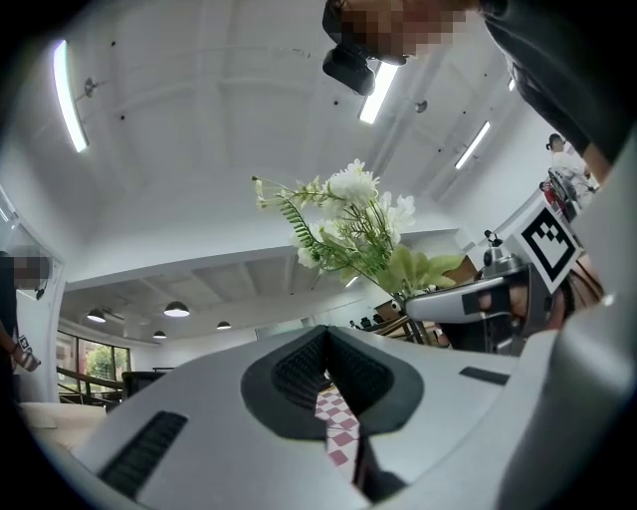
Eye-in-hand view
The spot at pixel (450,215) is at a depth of 3.30 meters.
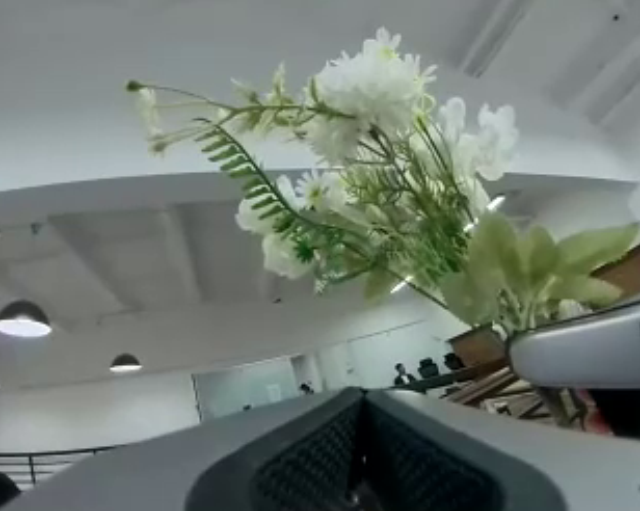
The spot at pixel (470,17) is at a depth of 2.13 meters.
